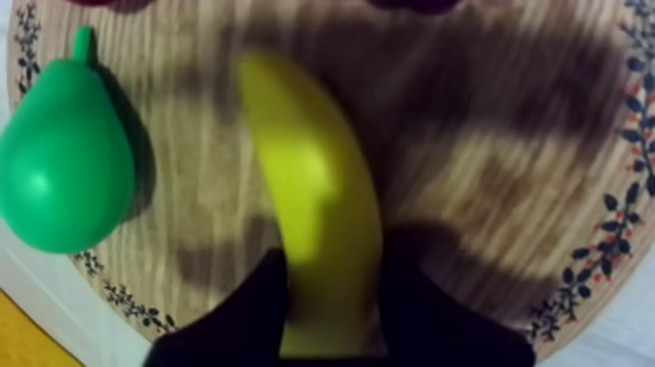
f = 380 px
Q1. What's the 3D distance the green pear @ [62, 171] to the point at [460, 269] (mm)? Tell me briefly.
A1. The distance is about 161 millimetres.

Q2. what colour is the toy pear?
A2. The pear is green.

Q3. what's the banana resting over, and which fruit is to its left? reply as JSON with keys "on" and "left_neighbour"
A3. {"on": "round wood-grain plate or board", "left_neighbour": "pear"}

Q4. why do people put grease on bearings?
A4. Grease cuts friction and wear between the moving parts.

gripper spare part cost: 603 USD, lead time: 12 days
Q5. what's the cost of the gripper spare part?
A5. 603 USD

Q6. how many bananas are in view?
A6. just one

